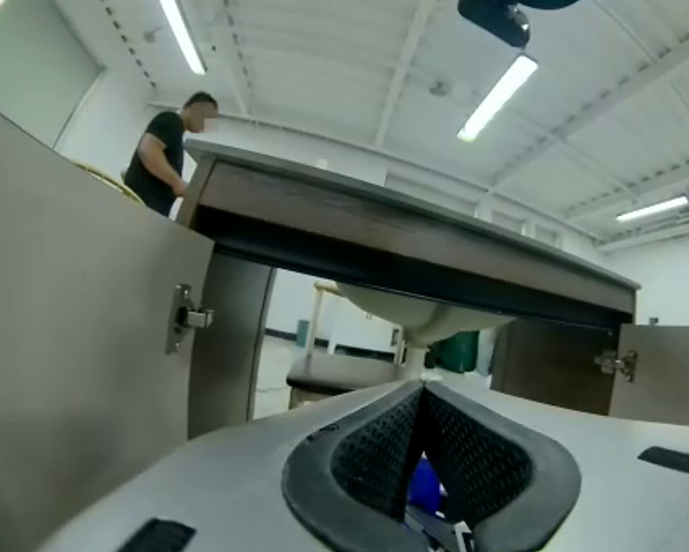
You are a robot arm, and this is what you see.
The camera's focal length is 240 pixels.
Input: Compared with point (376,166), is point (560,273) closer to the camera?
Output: yes
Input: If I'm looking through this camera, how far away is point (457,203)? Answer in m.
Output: 3.13 meters
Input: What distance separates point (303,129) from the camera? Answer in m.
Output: 3.14 meters
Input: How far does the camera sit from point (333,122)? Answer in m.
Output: 3.16 meters
